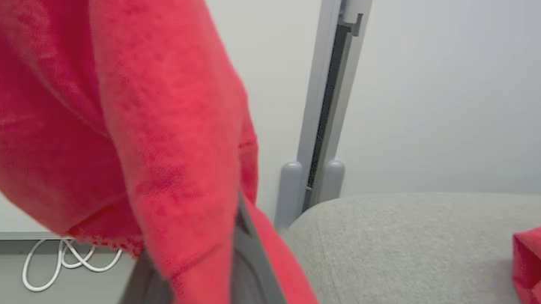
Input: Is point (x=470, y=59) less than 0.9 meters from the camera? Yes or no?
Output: Yes
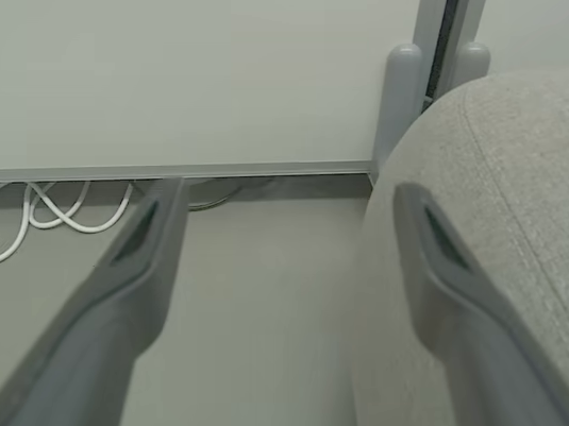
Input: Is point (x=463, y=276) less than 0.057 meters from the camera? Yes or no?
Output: No
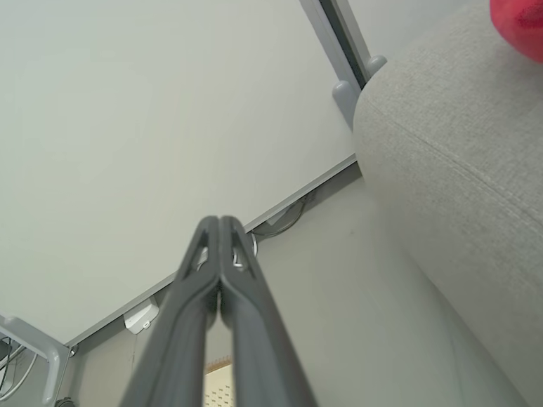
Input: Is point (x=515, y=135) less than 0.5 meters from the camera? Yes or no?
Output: Yes
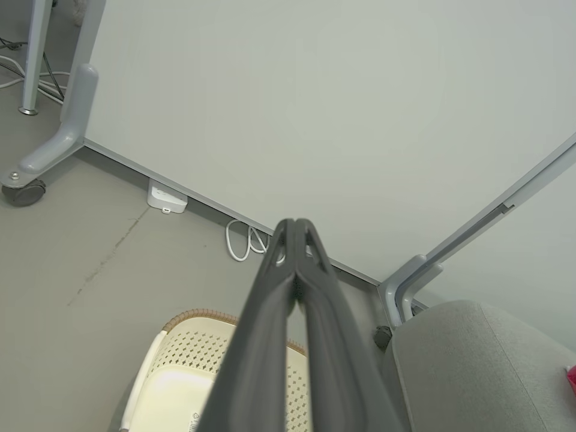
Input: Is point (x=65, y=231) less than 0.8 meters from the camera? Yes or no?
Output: Yes
